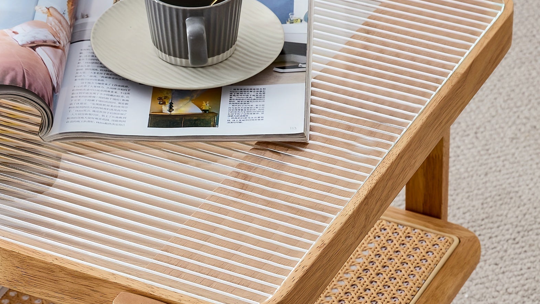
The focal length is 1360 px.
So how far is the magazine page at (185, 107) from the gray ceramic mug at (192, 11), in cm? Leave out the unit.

7.9

